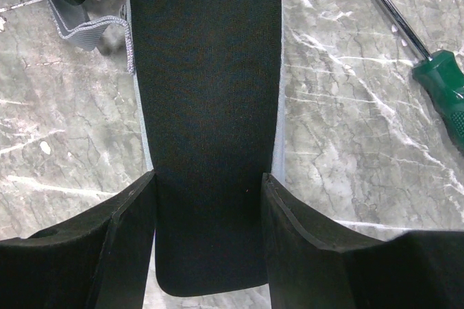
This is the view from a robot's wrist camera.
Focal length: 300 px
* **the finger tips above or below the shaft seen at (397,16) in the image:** below
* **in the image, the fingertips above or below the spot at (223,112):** below
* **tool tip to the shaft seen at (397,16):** 5.6 in
